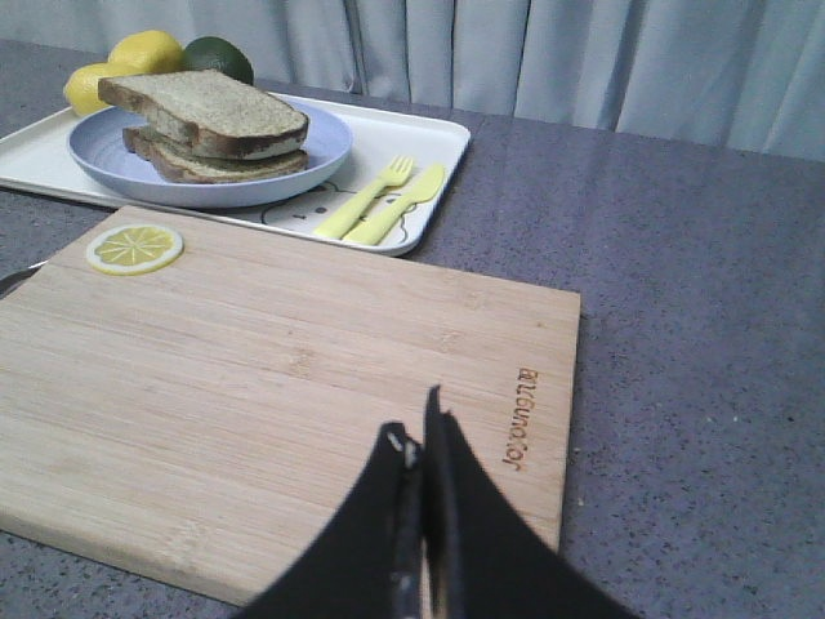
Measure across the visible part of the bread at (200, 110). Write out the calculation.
True size ≈ 14.8 cm
Edges: (121, 76), (292, 150)
Size in the image = √((292 − 121)² + (150 − 76)²) = 186 px
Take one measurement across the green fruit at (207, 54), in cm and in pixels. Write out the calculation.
True size ≈ 6.5 cm
Edges: (184, 49), (250, 64)
Size in the image = √((250 − 184)² + (64 − 49)²) = 68 px
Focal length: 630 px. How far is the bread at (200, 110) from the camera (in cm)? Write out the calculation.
Distance from the camera = focal length × true size ÷ size in the image = 630 × 14.8 ÷ 186 = 50.1 cm
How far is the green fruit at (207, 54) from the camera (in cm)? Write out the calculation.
Distance from the camera = focal length × true size ÷ size in the image = 630 × 6.5 ÷ 68 = 60.2 cm
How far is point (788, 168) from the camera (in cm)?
65.3
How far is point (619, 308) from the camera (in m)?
0.429
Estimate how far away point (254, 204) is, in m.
0.482
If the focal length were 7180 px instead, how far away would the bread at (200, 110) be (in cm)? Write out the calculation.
Distance from the camera = focal length × true size ÷ size in the image = 7180 × 14.8 ÷ 186 = 571.3 cm
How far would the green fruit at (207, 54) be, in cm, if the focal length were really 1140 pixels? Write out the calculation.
Distance from the camera = focal length × true size ÷ size in the image = 1140 × 6.5 ÷ 68 = 109.0 cm
